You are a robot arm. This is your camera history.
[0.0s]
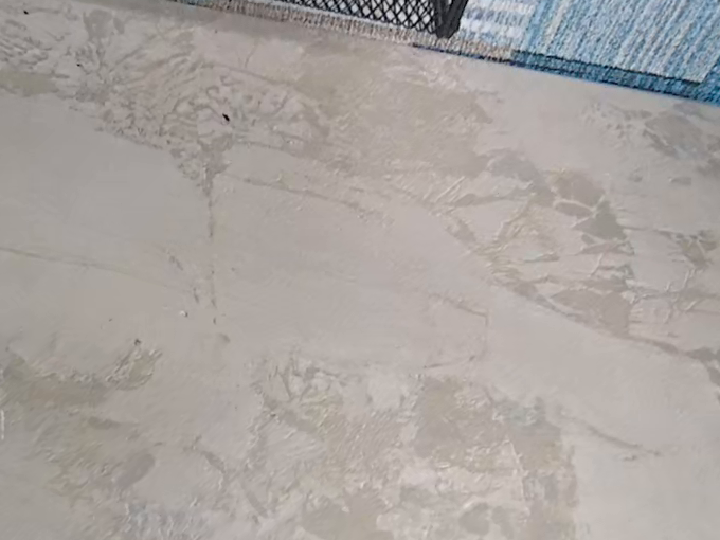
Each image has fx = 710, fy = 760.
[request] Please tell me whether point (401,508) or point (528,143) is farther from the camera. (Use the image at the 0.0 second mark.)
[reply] point (528,143)
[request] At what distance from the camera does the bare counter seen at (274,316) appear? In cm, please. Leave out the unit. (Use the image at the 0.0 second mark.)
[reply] 32.4
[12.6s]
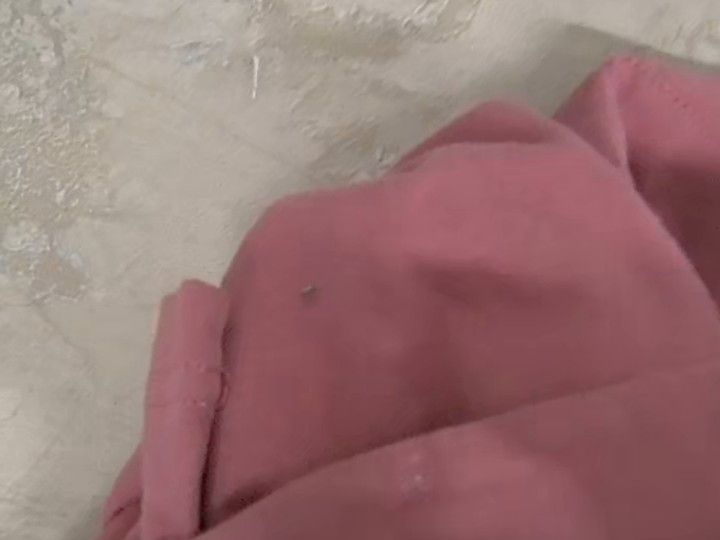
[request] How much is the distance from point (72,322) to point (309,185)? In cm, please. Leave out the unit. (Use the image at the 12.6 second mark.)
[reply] 7.7
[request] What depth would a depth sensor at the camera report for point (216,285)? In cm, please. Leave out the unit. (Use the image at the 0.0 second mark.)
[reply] 32.6
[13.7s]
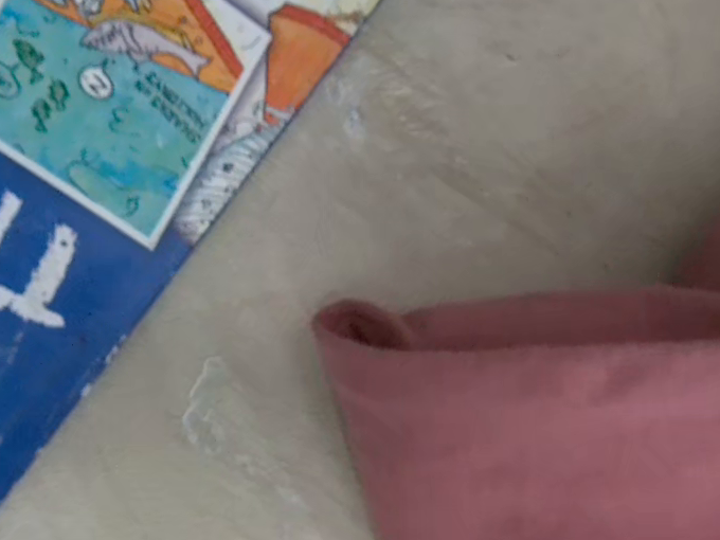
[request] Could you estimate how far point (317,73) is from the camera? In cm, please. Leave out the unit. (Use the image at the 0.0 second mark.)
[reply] 43.0
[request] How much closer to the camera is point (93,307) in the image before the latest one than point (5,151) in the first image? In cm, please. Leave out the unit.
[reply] 14.0
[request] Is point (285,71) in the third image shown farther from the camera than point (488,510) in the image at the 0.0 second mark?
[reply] no
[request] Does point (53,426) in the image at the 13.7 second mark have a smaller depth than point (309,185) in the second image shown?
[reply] yes
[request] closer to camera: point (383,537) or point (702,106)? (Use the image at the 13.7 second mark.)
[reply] point (383,537)
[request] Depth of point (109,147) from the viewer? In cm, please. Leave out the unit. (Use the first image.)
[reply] 35.7
